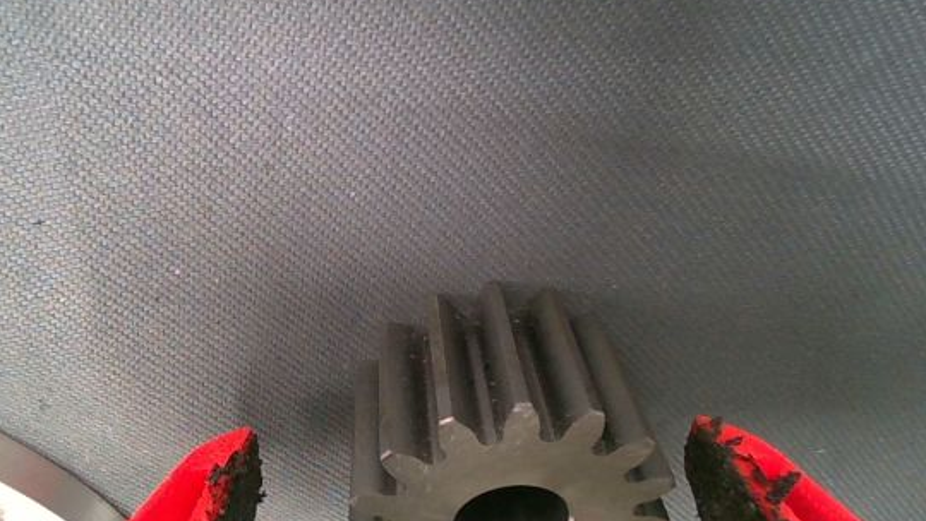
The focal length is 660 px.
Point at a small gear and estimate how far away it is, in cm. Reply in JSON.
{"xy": [503, 484], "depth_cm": 7.9}
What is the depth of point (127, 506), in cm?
11.4
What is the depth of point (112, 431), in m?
0.104
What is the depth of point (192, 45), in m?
0.076
